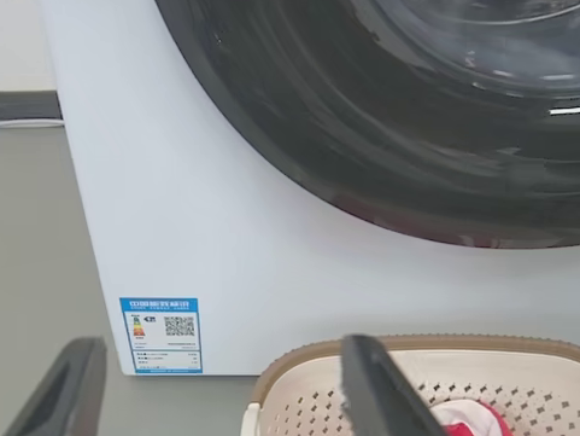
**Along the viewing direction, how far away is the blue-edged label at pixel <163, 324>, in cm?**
49.9 centimetres.

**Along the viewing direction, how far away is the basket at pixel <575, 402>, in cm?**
44.3 centimetres.

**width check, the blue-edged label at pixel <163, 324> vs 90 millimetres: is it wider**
No.

